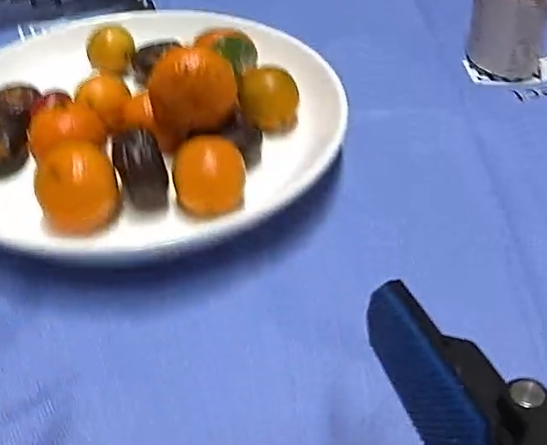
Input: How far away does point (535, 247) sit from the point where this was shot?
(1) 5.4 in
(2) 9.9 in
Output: (2) 9.9 in
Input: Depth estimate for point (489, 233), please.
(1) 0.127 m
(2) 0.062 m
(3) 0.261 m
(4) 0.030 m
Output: (3) 0.261 m
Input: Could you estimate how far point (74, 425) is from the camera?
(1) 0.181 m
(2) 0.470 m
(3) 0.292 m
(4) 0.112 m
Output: (1) 0.181 m
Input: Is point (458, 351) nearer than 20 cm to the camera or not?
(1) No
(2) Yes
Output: (2) Yes
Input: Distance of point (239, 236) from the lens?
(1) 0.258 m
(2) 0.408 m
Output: (1) 0.258 m
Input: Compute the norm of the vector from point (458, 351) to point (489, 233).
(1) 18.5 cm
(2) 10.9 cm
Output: (1) 18.5 cm
